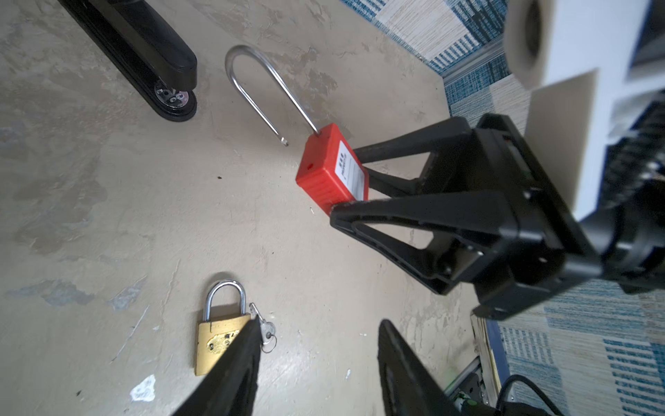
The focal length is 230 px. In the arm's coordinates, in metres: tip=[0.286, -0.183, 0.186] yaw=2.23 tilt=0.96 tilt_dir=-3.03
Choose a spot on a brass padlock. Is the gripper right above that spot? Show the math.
Brass padlock: at (218, 332)
Going straight down, the gripper lands at: (211, 305)
Gap right in the image ≈ 0.008 m
Gap up in the image ≈ -0.022 m
Image right, in the arm's axes = (cos(yaw), sin(yaw)) = (cos(2.23), sin(2.23)) = (-0.612, 0.790)
Image up, in the arm's axes = (-sin(yaw), cos(yaw)) = (-0.790, -0.612)
Move = gap right × image right + gap up × image up = 0.008 × (-0.612, 0.790) + (-0.022) × (-0.790, -0.612) = (0.012, 0.020) m
New position = tip + move = (0.286, -0.183) + (0.012, 0.020) = (0.298, -0.163) m
Length of the move = √(0.012² + 0.020²) = 0.023 m
Lined up (within 0.02 m)? 0.023 ≥ 0.02, so no
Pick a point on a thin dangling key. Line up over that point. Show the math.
Thin dangling key: at (266, 325)
Going straight down, the gripper lands at: (211, 305)
Gap right in the image ≈ 0.063 m
Gap up in the image ≈ -0.023 m
Image right, in the arm's axes = (cos(yaw), sin(yaw)) = (cos(2.23), sin(2.23)) = (-0.612, 0.790)
Image up, in the arm's axes = (-sin(yaw), cos(yaw)) = (-0.790, -0.612)
Move = gap right × image right + gap up × image up = 0.063 × (-0.612, 0.790) + (-0.023) × (-0.790, -0.612) = (-0.020, 0.064) m
New position = tip + move = (0.286, -0.183) + (-0.020, 0.064) = (0.266, -0.119) m
Length of the move = √((-0.020)² + 0.064²) = 0.067 m
Already lined up (within 0.02 m)? 0.067 ≥ 0.02, so no
